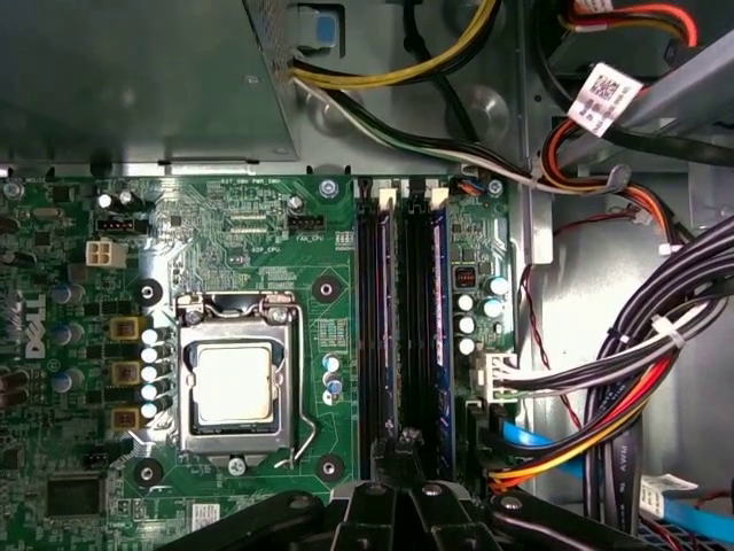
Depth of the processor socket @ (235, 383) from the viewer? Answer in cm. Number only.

18.5

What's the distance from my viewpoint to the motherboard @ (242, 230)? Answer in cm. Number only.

19.4

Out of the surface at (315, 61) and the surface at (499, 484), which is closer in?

surface at (499, 484)

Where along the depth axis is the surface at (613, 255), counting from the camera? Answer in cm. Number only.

21.6

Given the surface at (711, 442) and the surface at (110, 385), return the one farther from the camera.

surface at (711, 442)

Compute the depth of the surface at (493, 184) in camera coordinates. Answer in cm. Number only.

19.8

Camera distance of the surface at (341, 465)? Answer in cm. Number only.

19.0

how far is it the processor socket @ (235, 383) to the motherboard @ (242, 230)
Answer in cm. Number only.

6.4

